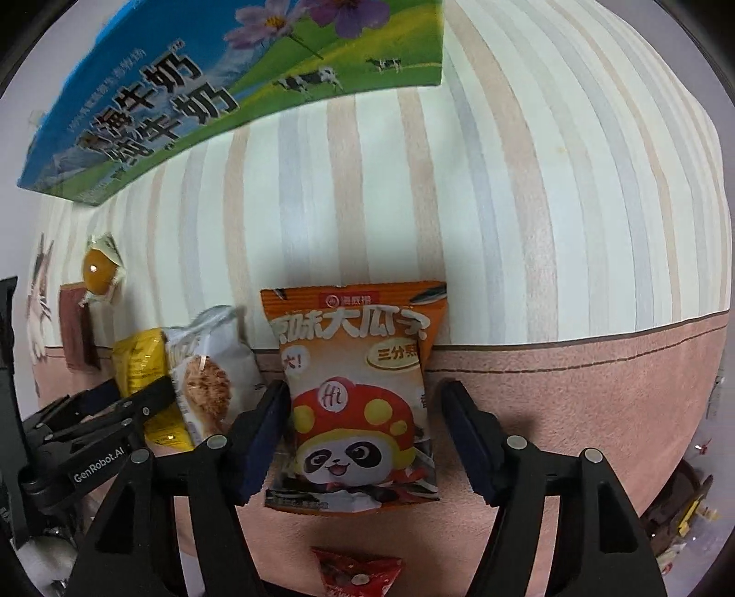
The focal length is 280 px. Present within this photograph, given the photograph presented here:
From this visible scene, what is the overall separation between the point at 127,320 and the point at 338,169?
0.207 meters

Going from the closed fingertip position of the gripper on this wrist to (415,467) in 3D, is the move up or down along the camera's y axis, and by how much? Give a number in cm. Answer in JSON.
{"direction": "down", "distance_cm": 2.4}

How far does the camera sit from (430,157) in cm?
12.0

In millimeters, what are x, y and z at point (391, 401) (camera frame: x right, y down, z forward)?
(10, 33, 102)

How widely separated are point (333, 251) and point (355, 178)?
3.9 centimetres

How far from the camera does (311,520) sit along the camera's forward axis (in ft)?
0.516

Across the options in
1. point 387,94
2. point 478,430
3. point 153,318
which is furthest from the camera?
point 153,318

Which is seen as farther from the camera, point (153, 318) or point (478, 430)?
point (153, 318)

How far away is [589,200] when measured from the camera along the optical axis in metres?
0.107

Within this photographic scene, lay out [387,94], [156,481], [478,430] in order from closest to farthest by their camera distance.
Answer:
[156,481] → [478,430] → [387,94]

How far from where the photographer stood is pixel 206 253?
0.156m

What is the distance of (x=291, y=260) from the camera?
5.67 inches

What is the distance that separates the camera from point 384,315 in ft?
0.353

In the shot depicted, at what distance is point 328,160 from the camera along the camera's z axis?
0.135m

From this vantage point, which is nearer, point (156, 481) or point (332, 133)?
point (156, 481)

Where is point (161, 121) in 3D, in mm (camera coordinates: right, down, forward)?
(-131, -122, 116)

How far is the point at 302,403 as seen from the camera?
10.3cm

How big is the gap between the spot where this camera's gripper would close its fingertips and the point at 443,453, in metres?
0.060

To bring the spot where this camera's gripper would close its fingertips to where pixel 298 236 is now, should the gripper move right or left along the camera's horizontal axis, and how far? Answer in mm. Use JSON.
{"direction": "left", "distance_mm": 36}

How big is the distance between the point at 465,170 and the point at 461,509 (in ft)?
0.636

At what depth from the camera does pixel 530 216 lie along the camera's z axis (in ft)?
0.375

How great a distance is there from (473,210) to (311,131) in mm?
98

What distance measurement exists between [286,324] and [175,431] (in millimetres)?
128

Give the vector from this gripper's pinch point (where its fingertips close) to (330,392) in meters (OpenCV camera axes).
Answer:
(-0.014, -0.006, -0.026)

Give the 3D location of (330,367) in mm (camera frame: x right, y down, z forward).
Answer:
(-13, 21, 105)

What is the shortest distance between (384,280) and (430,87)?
111mm
